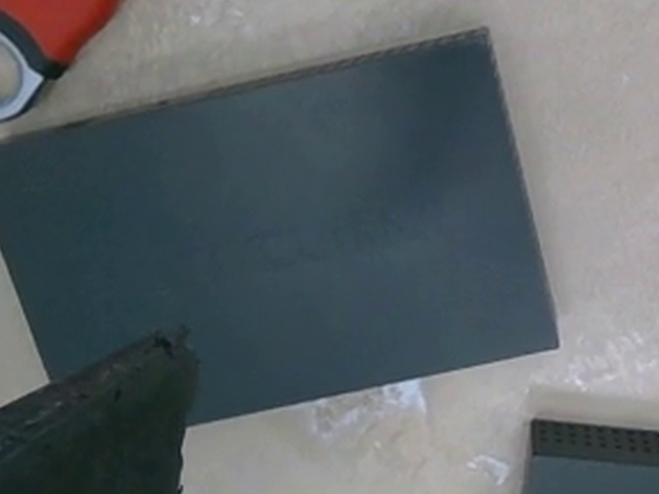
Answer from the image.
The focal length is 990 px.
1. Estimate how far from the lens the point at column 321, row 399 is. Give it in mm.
348 mm
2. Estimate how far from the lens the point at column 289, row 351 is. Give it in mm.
317 mm
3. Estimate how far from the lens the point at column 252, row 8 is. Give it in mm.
313 mm
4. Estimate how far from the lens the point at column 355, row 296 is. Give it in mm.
307 mm
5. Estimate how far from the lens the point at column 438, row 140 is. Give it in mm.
287 mm
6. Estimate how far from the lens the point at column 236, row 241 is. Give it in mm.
309 mm
